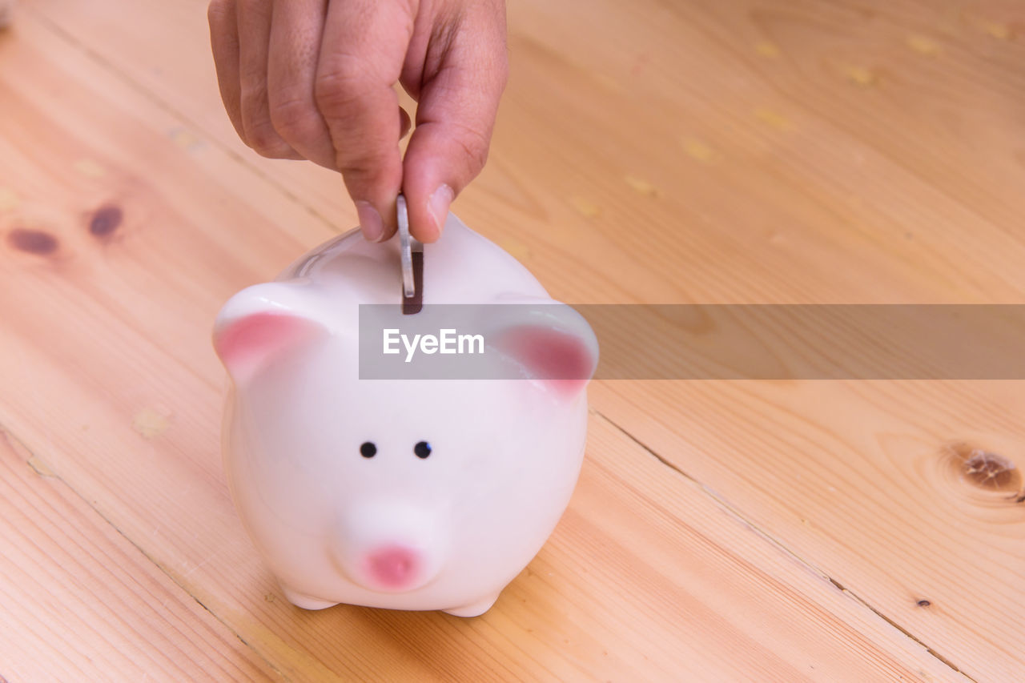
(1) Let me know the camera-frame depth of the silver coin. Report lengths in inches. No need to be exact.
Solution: 14
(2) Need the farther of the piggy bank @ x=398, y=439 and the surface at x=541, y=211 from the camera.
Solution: surface at x=541, y=211
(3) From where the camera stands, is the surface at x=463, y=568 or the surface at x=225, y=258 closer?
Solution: surface at x=463, y=568
